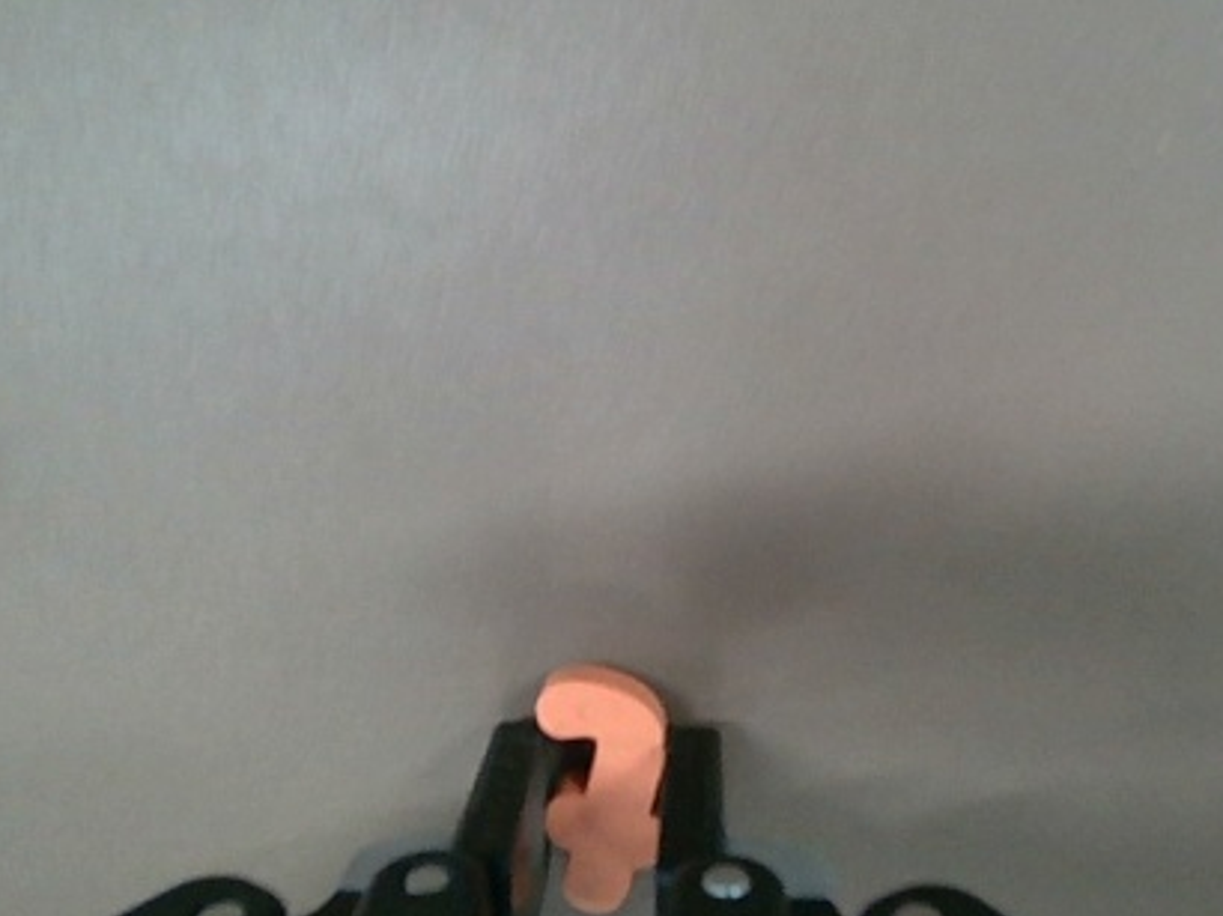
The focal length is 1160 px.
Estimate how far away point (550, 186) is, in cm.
16.2
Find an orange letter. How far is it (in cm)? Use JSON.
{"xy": [604, 777], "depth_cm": 14.9}
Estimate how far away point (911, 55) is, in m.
0.160
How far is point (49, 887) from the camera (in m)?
0.166
